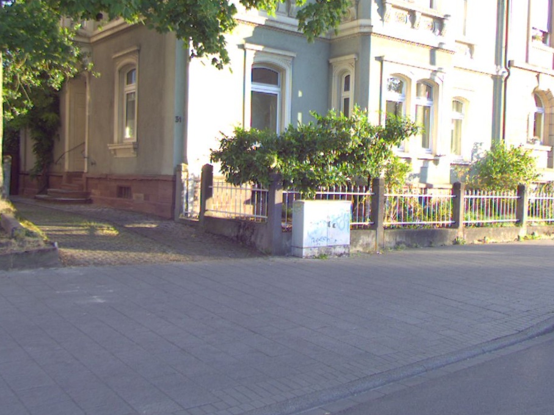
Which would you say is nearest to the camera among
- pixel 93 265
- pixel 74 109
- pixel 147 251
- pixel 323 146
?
pixel 93 265

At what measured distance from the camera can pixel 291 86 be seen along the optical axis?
1522 centimetres

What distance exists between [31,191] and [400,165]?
14.3 m

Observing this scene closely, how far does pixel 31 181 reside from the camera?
2214cm

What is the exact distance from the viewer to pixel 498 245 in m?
13.2

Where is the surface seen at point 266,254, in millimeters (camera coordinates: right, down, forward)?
(-195, 773, 10323)

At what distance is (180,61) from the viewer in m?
13.2

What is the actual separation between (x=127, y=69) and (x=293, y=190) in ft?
23.9

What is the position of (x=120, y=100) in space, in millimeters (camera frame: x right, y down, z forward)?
(-4178, -2737, 15858)

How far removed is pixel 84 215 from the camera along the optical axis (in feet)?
44.9

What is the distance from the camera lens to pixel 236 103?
46.7 ft

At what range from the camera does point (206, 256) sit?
9896mm

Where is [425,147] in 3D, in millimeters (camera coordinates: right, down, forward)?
(4061, -1587, 16799)

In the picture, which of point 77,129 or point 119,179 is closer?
point 119,179

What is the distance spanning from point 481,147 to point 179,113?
11299mm

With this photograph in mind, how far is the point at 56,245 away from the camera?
960 centimetres

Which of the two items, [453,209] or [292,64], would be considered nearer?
[453,209]

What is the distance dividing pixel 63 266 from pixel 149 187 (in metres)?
6.31

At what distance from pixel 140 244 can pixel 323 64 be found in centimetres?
785

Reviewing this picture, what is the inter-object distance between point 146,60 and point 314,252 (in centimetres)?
684

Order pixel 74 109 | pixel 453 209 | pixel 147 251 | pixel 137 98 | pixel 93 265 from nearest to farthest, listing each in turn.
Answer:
pixel 93 265 → pixel 147 251 → pixel 453 209 → pixel 137 98 → pixel 74 109

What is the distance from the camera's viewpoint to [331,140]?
1105cm
